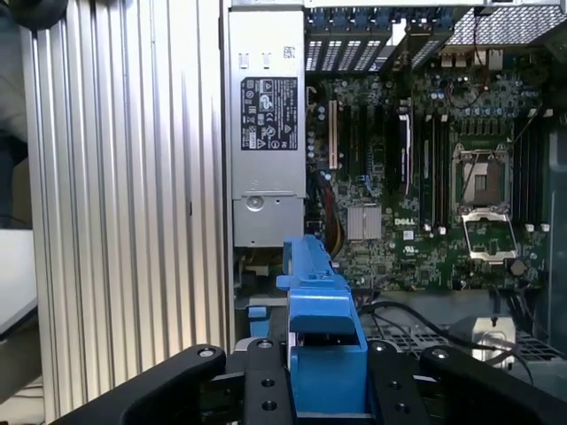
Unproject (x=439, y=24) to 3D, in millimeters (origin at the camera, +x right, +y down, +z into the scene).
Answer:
(152, -188, 337)

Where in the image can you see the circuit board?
[425,176]

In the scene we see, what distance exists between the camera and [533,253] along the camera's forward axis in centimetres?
46.9

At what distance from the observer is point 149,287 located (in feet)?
1.631

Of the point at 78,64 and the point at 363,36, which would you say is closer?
the point at 363,36

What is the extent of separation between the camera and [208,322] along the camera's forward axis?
50.2 centimetres

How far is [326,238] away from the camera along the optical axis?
0.404 metres

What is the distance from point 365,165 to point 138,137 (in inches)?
12.29

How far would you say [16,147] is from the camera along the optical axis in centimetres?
90.9

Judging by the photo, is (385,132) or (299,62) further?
(385,132)

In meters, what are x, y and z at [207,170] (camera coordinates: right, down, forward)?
(-0.104, -0.065, 0.489)

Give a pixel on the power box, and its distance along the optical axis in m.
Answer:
[268, 134], 0.313 m

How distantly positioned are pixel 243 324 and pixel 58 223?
340 mm

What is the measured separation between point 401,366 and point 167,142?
0.454 m

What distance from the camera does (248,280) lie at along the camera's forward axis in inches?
13.68

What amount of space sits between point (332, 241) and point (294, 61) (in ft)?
0.634

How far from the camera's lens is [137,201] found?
1.610 ft

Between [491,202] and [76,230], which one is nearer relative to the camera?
[491,202]

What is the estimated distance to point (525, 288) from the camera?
47.1 centimetres
